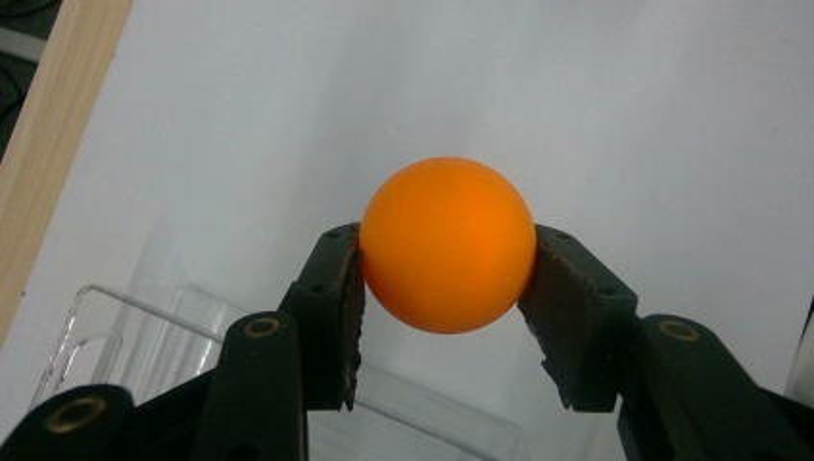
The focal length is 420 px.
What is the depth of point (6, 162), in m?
0.35
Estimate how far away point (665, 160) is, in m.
0.25
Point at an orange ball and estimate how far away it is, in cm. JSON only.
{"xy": [448, 235], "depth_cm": 7.5}
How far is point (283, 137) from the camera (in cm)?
29.9
